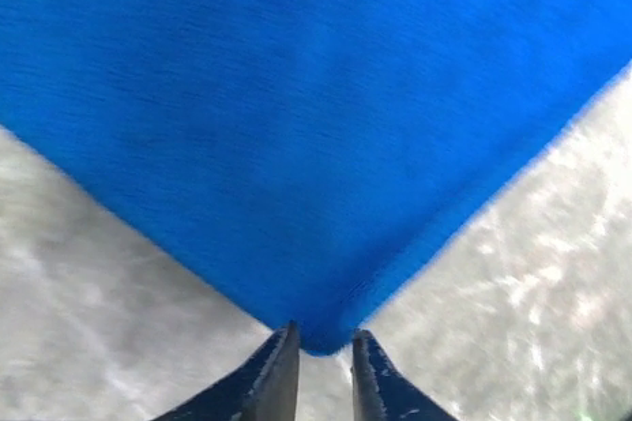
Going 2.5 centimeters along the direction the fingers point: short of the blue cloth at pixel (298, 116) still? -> Yes.
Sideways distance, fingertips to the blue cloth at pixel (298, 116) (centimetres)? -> Left by 0.7 centimeters.
